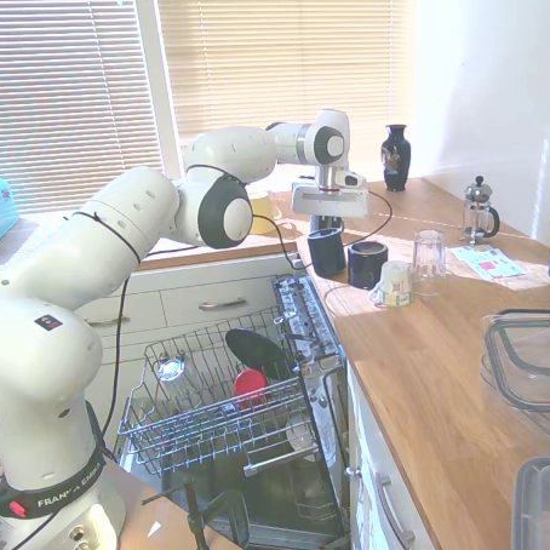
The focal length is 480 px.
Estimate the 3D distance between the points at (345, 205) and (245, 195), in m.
0.445
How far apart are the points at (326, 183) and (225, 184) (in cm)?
43.3
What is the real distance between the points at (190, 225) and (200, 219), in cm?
2.6
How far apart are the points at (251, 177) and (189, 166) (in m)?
0.111
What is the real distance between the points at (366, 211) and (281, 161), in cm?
23.6
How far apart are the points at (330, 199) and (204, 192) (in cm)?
48.7
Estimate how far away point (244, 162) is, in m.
0.826
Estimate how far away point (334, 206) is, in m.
1.185
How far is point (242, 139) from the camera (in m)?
0.829
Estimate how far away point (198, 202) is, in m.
0.742
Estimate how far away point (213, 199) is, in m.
0.735
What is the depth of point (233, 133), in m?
0.825
